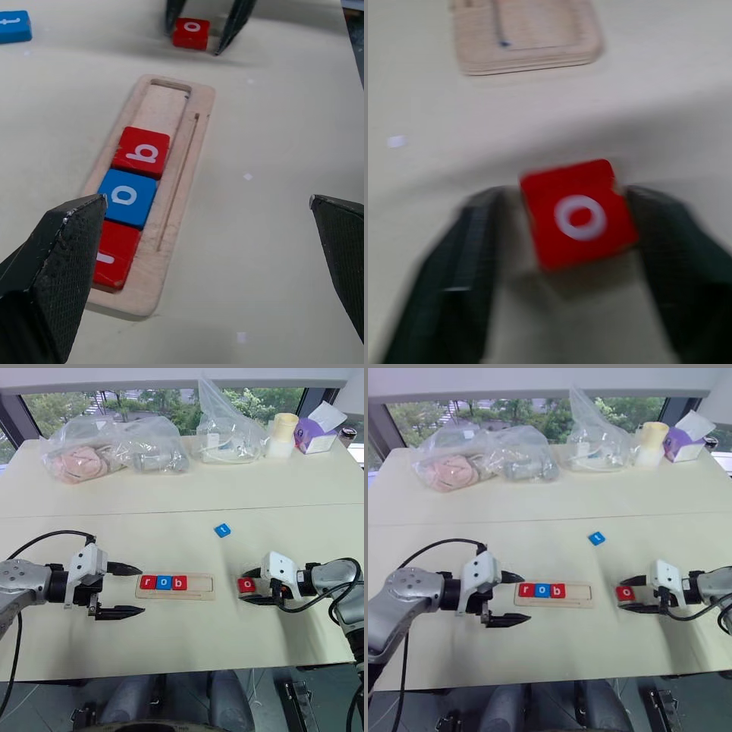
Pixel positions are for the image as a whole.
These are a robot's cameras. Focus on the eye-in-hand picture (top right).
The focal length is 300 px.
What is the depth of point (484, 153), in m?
0.11
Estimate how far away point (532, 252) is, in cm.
9.9
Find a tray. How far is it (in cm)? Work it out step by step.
Pixel: (522, 34)
Edges: (454, 38), (602, 38)
Apparent size = 602 - 454 = 148 px
Physical size ≈ 6.6 cm
Depth = focal length * physical size / apparent size = 300 * 6.6 / 148 = 13.4 cm
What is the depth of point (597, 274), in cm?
9.7
